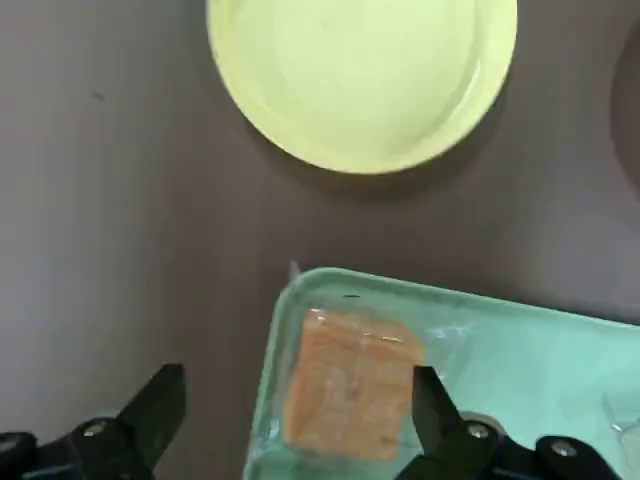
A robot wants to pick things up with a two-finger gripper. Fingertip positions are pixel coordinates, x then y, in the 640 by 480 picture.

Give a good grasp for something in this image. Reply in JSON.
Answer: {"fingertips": [[277, 356], [413, 388]]}

